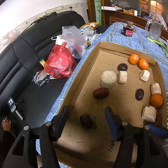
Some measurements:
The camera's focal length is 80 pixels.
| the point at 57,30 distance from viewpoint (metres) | 0.749 |
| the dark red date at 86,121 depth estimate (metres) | 0.120 |
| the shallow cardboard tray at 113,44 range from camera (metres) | 0.209 |
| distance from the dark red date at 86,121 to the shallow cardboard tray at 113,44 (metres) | 0.218 |
